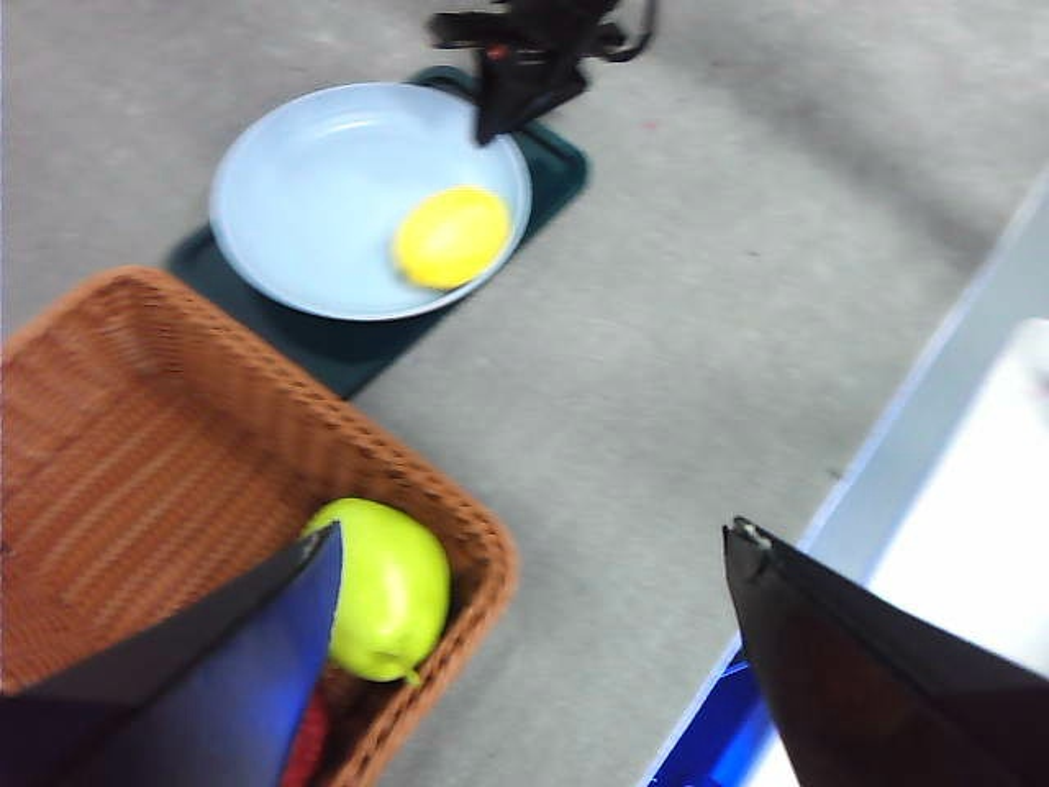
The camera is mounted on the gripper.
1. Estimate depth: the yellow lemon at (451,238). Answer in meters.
0.465 meters.
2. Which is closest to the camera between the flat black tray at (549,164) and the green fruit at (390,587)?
The green fruit.
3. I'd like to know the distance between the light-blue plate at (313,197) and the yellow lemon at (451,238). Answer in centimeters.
12.4 centimeters.
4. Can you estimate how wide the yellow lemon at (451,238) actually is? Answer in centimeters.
8.0 centimeters.
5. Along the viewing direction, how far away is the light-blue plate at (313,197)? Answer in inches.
20.6 inches.
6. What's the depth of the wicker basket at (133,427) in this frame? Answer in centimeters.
43.6 centimeters.
